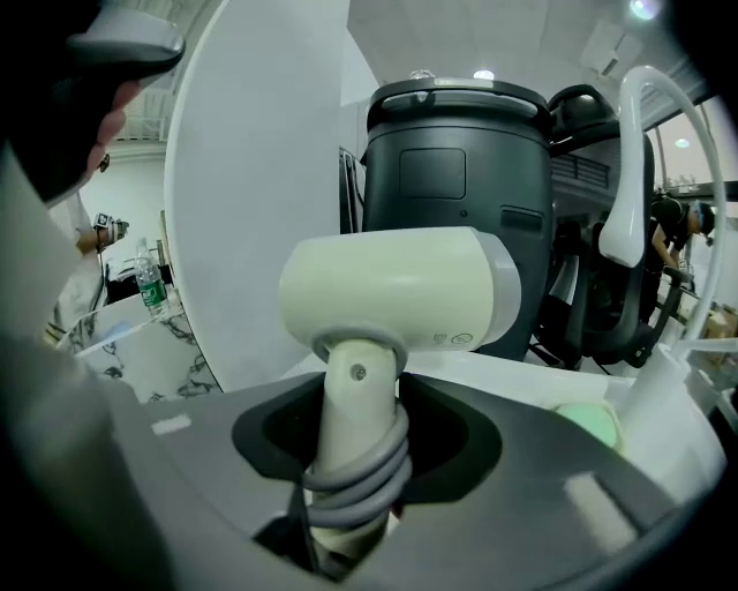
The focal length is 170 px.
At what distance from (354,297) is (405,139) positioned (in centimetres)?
49.0

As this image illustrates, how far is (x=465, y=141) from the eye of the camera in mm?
308

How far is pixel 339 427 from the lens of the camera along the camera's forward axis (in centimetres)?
6.5

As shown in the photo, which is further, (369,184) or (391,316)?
(369,184)

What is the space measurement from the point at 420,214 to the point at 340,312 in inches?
15.90

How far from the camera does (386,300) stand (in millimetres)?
76

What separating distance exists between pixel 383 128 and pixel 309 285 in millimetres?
530

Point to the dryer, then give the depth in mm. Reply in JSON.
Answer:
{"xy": [398, 289], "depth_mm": 75}

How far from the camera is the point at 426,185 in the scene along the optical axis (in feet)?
1.24

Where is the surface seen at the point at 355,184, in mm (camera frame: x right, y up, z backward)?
(-65, 522, -780)

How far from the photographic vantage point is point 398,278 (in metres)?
0.07

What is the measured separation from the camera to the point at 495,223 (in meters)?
0.34

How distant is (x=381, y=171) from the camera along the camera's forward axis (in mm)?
423

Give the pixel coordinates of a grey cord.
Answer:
(375, 478)

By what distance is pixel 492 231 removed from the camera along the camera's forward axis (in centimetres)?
35.1

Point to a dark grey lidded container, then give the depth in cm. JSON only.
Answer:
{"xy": [462, 196], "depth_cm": 35.4}

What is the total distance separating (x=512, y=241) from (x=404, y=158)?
338 millimetres

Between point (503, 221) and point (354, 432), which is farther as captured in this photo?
point (503, 221)

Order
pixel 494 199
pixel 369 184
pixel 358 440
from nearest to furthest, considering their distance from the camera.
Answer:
pixel 358 440
pixel 494 199
pixel 369 184

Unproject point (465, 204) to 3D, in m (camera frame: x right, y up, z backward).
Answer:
(0.227, 0.201, -0.357)
